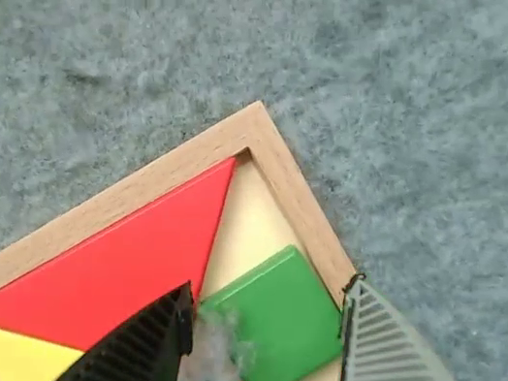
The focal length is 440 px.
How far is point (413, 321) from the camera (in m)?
0.137
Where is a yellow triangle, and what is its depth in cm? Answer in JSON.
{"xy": [25, 364], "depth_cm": 13.2}
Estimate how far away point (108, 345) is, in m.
0.100
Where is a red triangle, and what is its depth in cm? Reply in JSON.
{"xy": [77, 296], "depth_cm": 13.0}
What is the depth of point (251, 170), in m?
0.131
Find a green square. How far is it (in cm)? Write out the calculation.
Position in the image: (288, 314)
Edges: (247, 273), (308, 373)
Size in pixels = √((308 - 247)² + (373 - 273)²) = 117 px
Actual size ≈ 3.6 cm
Depth = focal length × actual size / size in pixels = 440 × 3.6 / 117 = 13.5 cm
